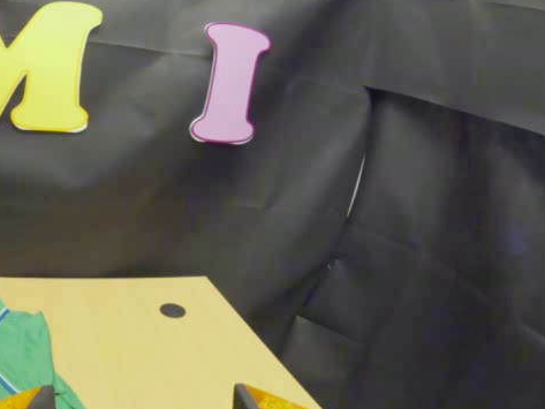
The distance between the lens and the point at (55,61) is 583 mm.
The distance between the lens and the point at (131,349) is 531 mm.
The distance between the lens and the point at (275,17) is 813 mm.
